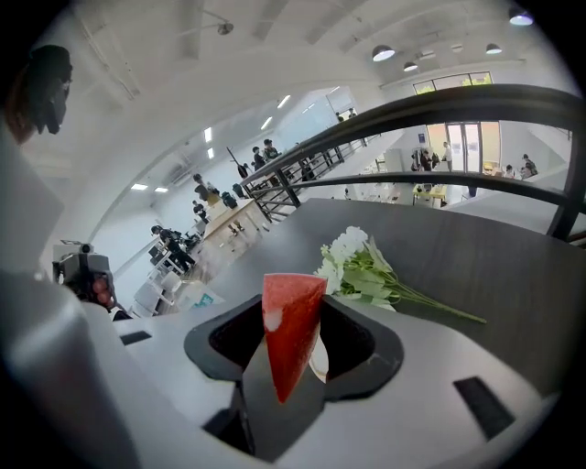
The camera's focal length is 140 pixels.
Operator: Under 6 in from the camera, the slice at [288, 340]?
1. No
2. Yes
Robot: 2. Yes
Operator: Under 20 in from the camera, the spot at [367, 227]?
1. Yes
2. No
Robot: 1. Yes
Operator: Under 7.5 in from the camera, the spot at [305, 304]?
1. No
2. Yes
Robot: 2. Yes
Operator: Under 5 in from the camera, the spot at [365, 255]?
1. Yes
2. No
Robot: 2. No
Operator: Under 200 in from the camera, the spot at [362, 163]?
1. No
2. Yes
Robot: 2. Yes
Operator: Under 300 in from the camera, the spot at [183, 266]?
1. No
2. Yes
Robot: 2. Yes
